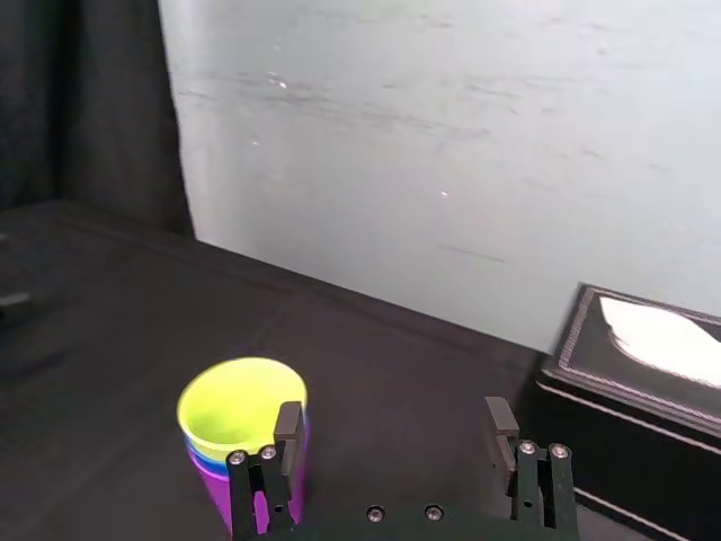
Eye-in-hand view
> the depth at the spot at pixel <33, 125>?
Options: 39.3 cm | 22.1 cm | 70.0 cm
70.0 cm
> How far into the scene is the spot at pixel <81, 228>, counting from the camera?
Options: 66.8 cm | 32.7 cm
66.8 cm
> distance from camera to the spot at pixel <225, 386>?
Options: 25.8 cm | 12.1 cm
25.8 cm
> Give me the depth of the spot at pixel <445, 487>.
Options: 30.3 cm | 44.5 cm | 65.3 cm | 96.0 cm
30.3 cm
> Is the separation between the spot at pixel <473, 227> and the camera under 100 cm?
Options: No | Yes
Yes
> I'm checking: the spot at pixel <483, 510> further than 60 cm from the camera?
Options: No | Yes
No
